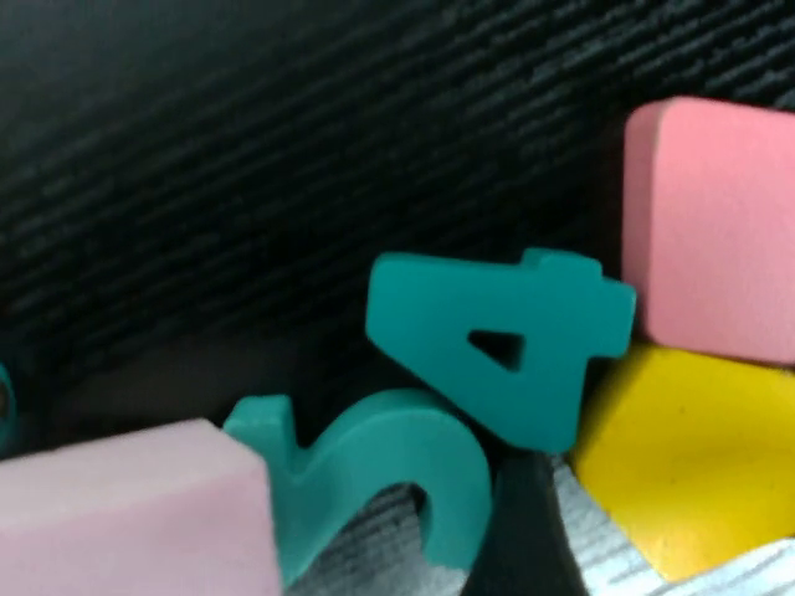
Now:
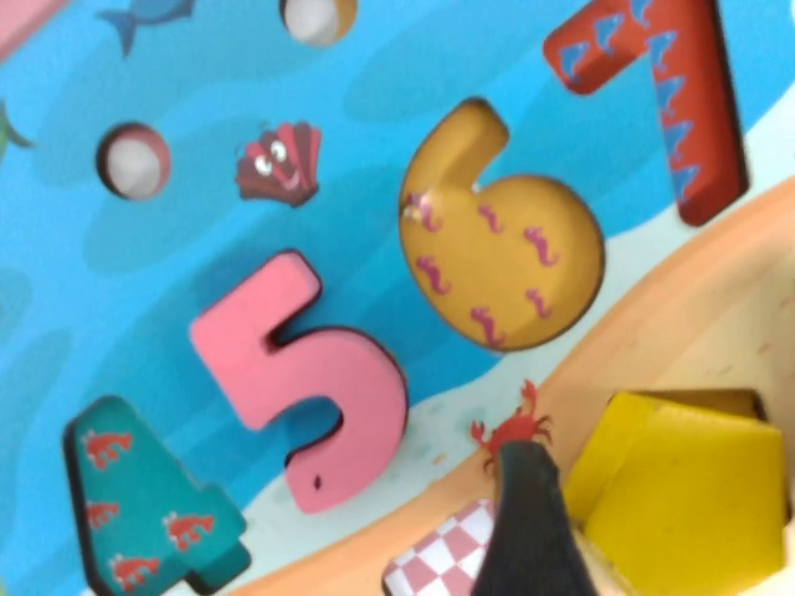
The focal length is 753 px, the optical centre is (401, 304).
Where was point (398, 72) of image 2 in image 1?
out of view
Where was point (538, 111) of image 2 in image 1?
out of view
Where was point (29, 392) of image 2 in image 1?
out of view
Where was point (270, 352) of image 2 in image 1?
out of view
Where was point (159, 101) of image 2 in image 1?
out of view
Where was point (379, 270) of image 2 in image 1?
out of view
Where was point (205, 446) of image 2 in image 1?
out of view
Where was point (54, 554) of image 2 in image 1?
out of view
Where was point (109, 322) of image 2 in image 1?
out of view
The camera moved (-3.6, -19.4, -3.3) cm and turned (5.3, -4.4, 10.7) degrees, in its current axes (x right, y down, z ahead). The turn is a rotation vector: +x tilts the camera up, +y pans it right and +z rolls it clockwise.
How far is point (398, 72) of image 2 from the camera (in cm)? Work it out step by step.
Match in image 1: out of view, so can't triangulate
Estimated depth ≈ 11.0 cm
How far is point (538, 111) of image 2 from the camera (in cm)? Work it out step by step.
Match in image 1: out of view, so can't triangulate
Estimated depth ≈ 10.9 cm
